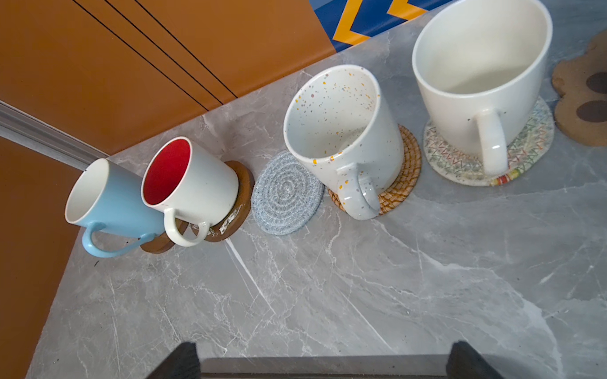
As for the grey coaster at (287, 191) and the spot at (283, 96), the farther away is the spot at (283, 96).
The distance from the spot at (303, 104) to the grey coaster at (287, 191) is 11.8 cm.
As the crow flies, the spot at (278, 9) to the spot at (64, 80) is 40.1 cm.
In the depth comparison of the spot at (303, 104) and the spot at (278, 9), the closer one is the spot at (303, 104).
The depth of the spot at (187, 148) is 37.2 cm.
